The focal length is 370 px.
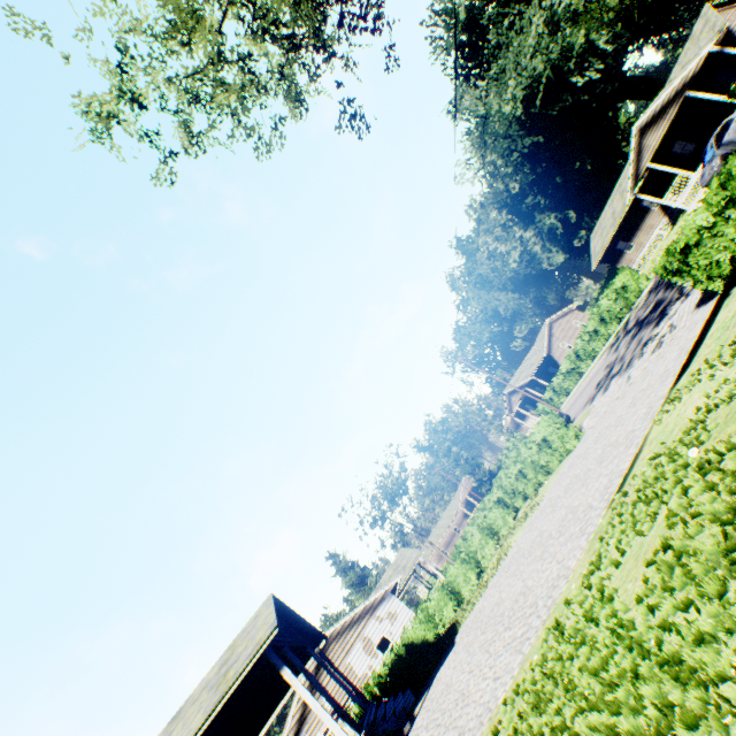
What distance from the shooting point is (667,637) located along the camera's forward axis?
2.56 metres

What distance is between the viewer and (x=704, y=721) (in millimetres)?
1833

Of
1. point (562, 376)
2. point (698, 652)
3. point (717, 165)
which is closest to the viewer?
point (698, 652)

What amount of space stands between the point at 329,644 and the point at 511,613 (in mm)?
20122

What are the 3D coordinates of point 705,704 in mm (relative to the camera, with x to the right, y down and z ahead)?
(1765, 1758, 1924)

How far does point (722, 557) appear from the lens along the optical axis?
2.31m

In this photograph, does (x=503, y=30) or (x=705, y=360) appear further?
(x=503, y=30)

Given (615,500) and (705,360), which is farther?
(705,360)

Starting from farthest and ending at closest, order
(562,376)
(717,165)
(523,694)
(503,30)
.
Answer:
(503,30)
(562,376)
(717,165)
(523,694)

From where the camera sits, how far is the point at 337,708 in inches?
442

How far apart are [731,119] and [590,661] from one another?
3358 cm

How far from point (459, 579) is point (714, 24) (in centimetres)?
4403

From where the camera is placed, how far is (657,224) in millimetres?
37188

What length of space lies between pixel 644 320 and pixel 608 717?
2314 cm

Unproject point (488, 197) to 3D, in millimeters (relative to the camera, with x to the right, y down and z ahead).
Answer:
(18553, -26365, 56812)

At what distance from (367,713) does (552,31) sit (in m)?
63.6

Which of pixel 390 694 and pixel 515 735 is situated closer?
pixel 515 735

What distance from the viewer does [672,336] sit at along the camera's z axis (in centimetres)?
1298

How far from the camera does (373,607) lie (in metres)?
24.6

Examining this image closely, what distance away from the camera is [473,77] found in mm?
57938

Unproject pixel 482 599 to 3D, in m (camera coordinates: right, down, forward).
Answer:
(4.30, 8.71, 13.83)

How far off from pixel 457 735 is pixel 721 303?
1269 cm

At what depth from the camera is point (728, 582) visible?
7.15 ft
